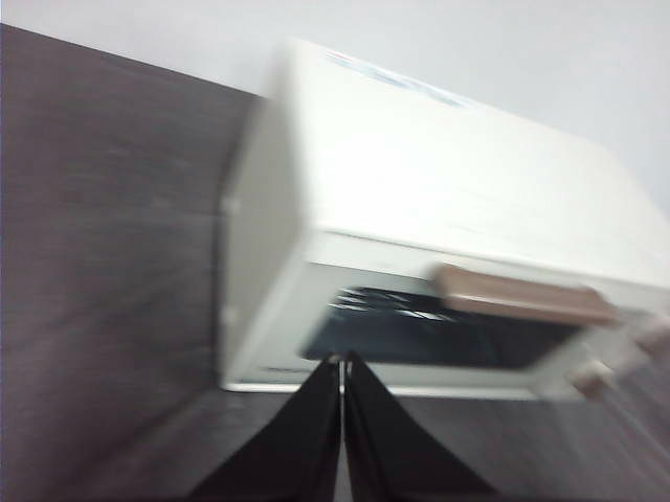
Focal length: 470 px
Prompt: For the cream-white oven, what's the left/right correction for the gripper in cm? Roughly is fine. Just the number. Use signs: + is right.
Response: +4

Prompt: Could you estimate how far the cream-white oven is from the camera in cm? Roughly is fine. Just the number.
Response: 26

